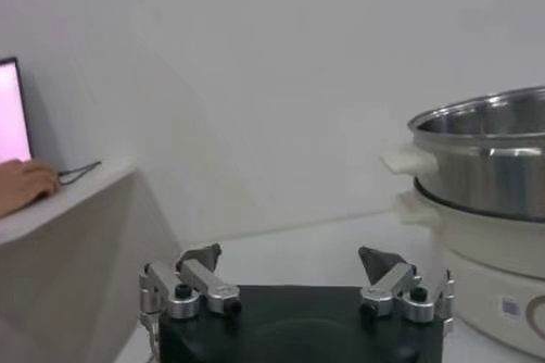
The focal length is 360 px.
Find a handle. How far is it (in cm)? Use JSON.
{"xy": [409, 161], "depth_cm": 37.6}
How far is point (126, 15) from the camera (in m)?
0.680
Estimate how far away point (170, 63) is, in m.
0.696
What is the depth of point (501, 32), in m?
0.638
